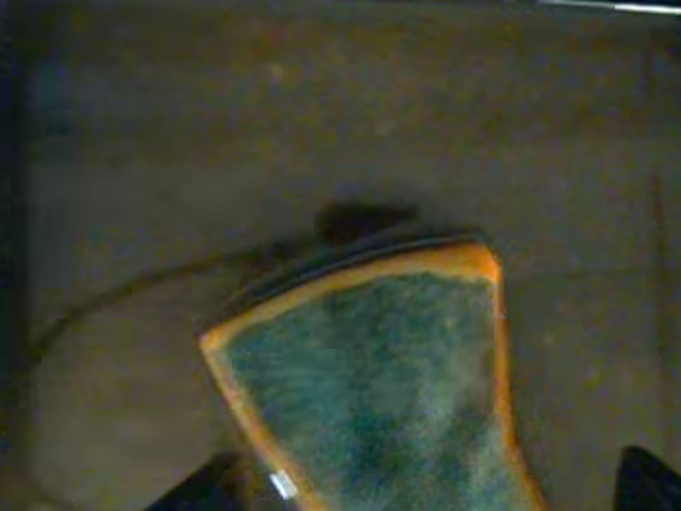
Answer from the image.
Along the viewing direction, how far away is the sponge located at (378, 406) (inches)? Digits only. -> 4.1
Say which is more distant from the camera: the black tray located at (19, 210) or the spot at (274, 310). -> black tray located at (19, 210)
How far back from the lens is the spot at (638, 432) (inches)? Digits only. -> 5.1
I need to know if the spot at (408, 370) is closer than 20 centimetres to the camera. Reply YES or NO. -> YES
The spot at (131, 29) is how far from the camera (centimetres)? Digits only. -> 13.5
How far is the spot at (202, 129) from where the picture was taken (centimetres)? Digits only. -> 13.5
